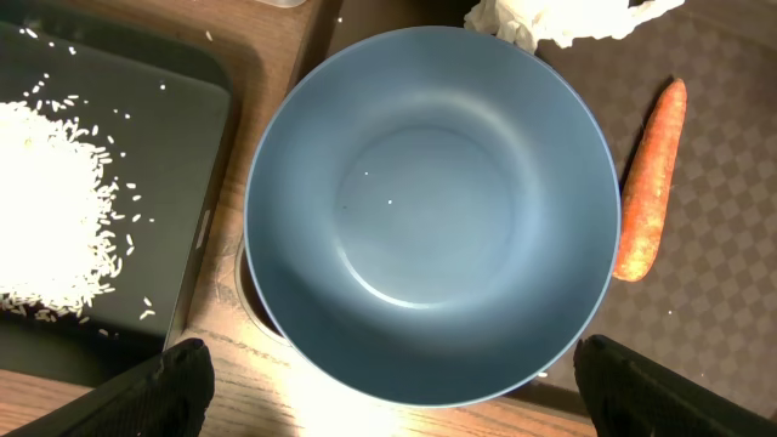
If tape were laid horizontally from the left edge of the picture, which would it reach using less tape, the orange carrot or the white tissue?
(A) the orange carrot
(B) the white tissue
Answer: (B)
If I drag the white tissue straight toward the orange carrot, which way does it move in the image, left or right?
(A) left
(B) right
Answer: (B)
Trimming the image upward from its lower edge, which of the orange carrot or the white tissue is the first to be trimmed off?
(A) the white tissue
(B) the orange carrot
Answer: (B)
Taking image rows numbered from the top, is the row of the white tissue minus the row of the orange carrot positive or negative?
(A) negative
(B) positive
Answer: (A)
